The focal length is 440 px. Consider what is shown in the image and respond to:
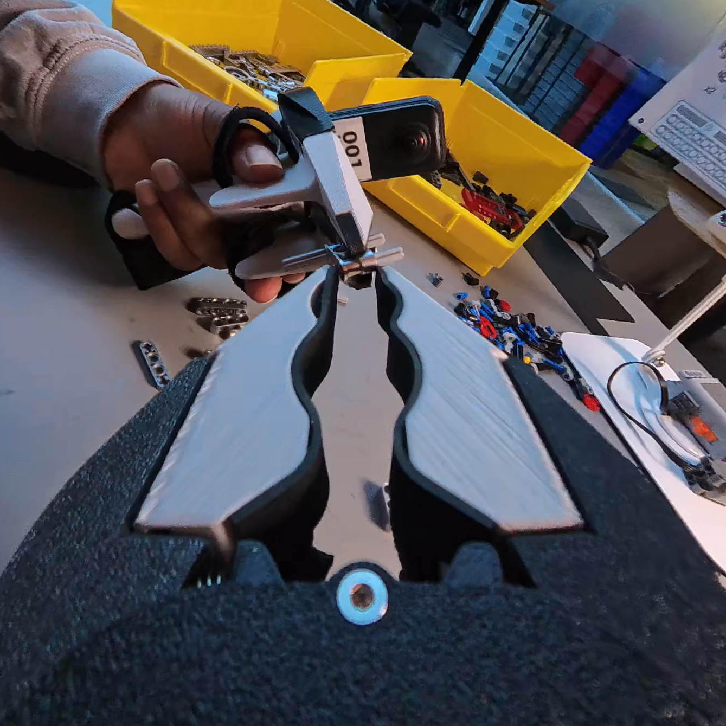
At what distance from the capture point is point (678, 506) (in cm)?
33.9

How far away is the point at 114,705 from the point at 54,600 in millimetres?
18

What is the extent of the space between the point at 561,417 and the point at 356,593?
0.050 meters

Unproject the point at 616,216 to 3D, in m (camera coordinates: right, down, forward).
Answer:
(2.123, -1.249, 3.533)

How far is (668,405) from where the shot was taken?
375 millimetres

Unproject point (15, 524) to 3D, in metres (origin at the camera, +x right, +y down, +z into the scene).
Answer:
(-0.131, 0.059, 0.172)

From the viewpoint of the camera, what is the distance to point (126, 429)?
0.080 metres

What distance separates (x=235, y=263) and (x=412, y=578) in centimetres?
17.8

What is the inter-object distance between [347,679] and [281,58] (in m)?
0.749

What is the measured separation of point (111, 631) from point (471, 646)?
40mm

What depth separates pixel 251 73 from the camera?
1.685ft

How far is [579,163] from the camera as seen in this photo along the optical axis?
1.868ft

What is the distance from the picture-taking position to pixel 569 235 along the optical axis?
2.071 feet

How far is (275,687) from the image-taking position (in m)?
0.049

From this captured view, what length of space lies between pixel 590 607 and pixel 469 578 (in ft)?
0.049

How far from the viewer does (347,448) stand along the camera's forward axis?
0.835ft

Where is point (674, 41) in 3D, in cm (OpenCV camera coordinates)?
(267.4, -277.5, 346.1)

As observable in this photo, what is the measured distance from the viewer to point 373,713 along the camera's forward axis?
4.7 centimetres
